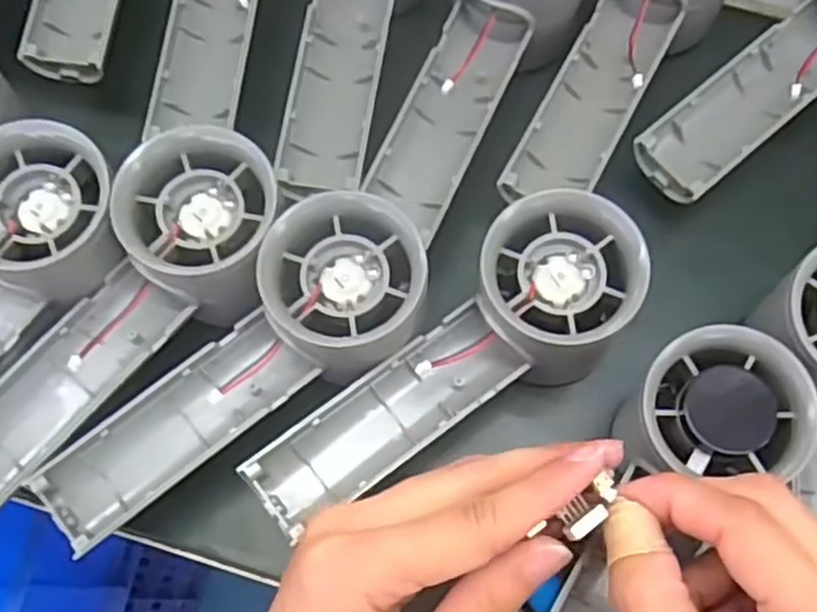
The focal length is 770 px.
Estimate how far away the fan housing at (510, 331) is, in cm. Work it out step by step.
Edge pixels: (290, 540), (626, 212)
Actual span ≈ 17.4 cm
Apparent span = √((626 − 290)² + (540 − 212)²) = 470 px
Distance = focal length × actual span / apparent span = 770 × 17.4 / 470 = 28.5 cm
